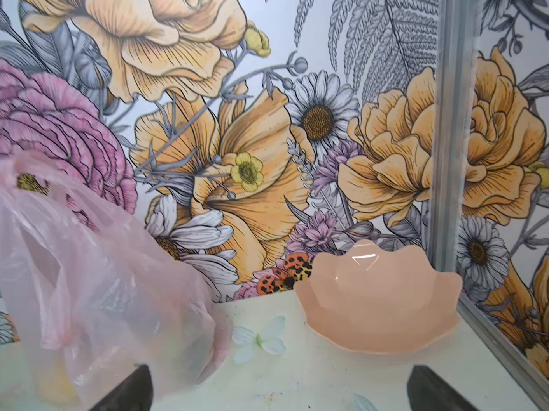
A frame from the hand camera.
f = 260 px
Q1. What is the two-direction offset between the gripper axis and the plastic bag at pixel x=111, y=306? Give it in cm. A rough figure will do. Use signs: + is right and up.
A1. (-21, -14)

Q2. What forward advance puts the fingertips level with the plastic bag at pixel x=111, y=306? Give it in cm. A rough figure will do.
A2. 19

